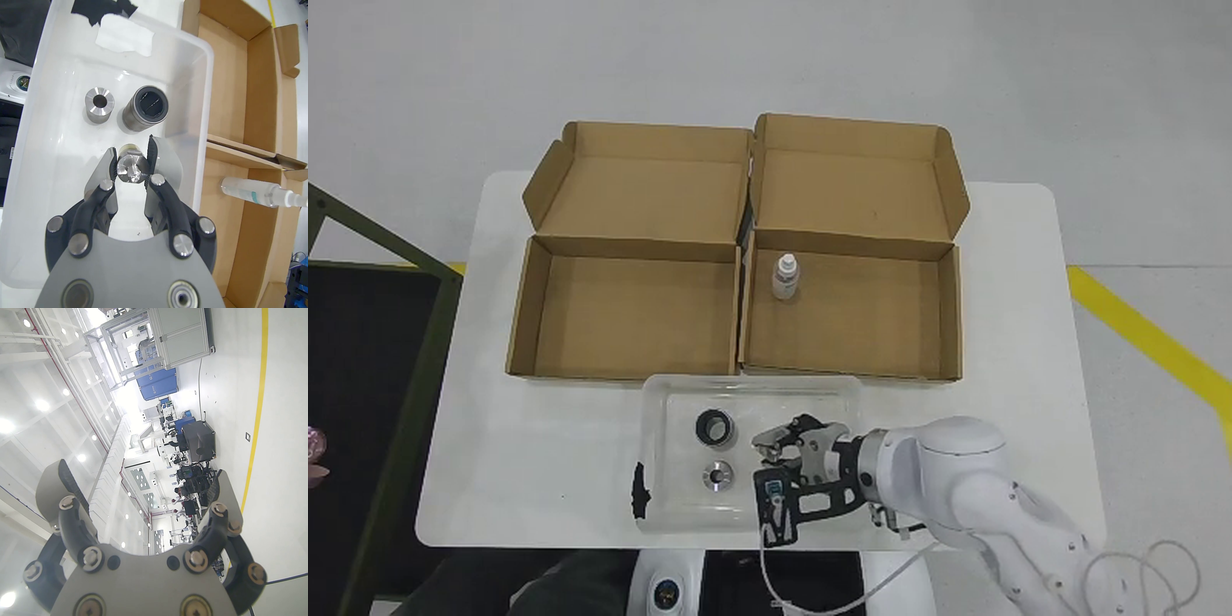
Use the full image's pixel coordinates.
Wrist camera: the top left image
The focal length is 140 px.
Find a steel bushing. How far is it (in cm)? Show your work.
Location: (100, 105)
Edge pixels: (85, 105), (114, 105)
Span in the image = 114 − 85 = 29 px
Actual span ≈ 3.6 cm
Distance from the camera = focal length × actual span / span in the image = 140 × 3.6 / 29 = 17.4 cm
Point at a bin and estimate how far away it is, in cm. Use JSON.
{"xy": [206, 87], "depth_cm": 17.9}
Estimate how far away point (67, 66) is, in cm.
21.9
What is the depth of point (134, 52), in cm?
20.4
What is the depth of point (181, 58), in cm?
20.3
